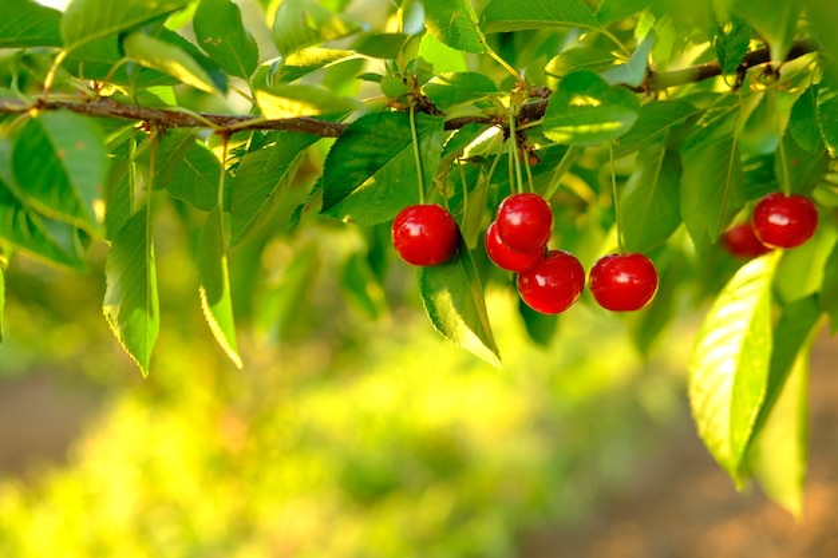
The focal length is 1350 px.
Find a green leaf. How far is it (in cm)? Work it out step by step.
Pixel: (732, 363)
Endpoints: (719, 462), (751, 261)
Size in the image = sqrt((751 - 719)^2 + (462 - 261)^2) = 204 px
True size: about 7.3 cm
Depth = focal length * true size / size in the image = 1350 * 7.3 / 204 = 48.3 cm
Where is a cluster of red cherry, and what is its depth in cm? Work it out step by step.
Pixel: (529, 257)
Endpoints: (395, 220), (655, 292)
Size in the image = sqrt((655 - 395)^2 + (292 - 220)^2) = 270 px
True size: about 7.6 cm
Depth = focal length * true size / size in the image = 1350 * 7.6 / 270 = 38.0 cm
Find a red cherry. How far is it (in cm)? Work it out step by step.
Pixel: (623, 281)
Endpoints: (589, 284), (656, 280)
Size in the image = sqrt((656 - 589)^2 + (284 - 280)^2) = 67 px
True size: about 2.0 cm
Depth = focal length * true size / size in the image = 1350 * 2.0 / 67 = 40.3 cm
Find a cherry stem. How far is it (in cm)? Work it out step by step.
Pixel: (615, 198)
Endpoints: (611, 142), (621, 254)
Size in the image = sqrt((621 - 611)^2 + (254 - 142)^2) = 112 px
True size: about 3.2 cm
Depth = focal length * true size / size in the image = 1350 * 3.2 / 112 = 38.6 cm
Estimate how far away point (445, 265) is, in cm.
37.8
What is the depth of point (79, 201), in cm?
31.0
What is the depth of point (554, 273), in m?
0.385
